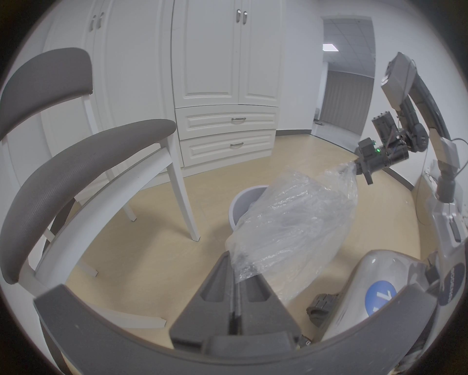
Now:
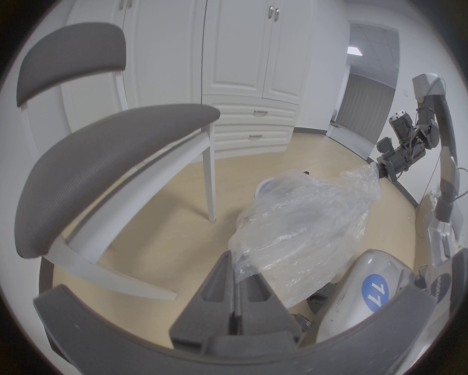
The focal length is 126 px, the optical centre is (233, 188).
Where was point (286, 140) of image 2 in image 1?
[269, 144]
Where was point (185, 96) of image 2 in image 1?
[158, 112]
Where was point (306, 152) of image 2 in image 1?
[292, 154]
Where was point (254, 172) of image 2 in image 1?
[239, 182]
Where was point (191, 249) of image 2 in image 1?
[176, 272]
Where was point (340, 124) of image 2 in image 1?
[324, 122]
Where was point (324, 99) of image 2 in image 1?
[304, 98]
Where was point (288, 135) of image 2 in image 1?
[271, 139]
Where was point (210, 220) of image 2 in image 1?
[193, 240]
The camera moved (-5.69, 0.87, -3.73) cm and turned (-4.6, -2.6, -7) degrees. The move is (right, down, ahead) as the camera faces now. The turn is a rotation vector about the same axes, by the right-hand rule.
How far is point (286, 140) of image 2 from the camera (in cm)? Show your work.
In image 1: (269, 144)
Lens distortion: small
Without the rotation = (269, 144) rotated by (4.6, 2.6, 7) degrees = (282, 137)
Disparity in x = 282 - 286 = -4 px, too small to triangulate
Depth by eye ≈ 105.3 cm
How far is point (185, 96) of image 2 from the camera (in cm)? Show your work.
In image 1: (158, 112)
Lens distortion: too large to triangulate
Depth by eye ≈ 55.6 cm
